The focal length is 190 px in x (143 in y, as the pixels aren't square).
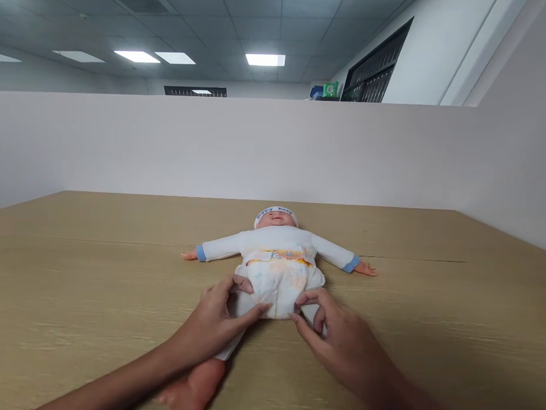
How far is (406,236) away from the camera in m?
0.680

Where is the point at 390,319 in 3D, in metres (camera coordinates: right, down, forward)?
(0.209, 0.273, 0.356)

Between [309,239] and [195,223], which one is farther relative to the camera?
[195,223]

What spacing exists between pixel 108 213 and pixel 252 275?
1.019 meters

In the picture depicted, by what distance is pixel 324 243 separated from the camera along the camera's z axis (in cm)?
45.3

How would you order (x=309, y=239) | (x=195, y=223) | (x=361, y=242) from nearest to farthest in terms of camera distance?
(x=309, y=239) → (x=361, y=242) → (x=195, y=223)

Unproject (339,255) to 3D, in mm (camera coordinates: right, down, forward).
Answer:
(152, 156, 445)

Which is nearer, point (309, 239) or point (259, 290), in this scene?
point (259, 290)

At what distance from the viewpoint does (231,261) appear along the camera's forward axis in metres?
0.455

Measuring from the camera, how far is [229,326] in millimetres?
247

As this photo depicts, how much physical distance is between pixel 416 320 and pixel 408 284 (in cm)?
10.3

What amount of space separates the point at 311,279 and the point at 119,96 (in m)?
1.018

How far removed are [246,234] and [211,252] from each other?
0.102 meters

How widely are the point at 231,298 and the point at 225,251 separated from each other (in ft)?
0.500

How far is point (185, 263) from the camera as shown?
45.6 centimetres

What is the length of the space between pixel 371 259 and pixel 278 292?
0.356m

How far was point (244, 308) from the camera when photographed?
0.300 m

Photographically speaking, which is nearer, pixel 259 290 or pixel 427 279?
pixel 259 290

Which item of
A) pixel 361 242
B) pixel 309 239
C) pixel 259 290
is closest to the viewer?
pixel 259 290

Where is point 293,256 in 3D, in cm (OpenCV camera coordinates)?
(3.8, 13.2, 36.5)

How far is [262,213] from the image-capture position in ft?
1.727

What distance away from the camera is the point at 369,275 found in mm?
450

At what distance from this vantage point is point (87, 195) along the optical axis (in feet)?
2.841
